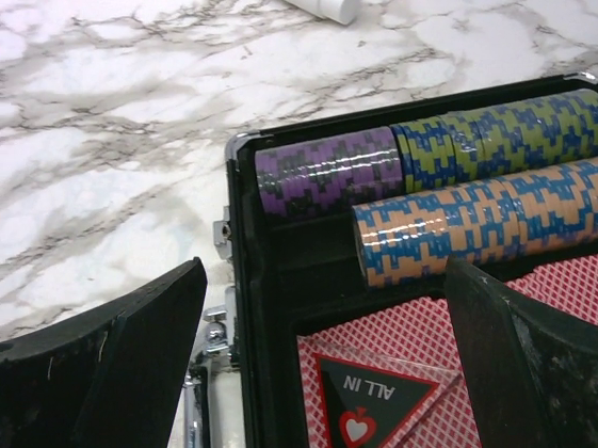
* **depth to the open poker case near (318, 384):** 169 mm
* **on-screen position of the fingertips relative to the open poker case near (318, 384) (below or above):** above
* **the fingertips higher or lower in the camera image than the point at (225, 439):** higher
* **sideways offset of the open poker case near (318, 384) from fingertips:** left: 3 mm
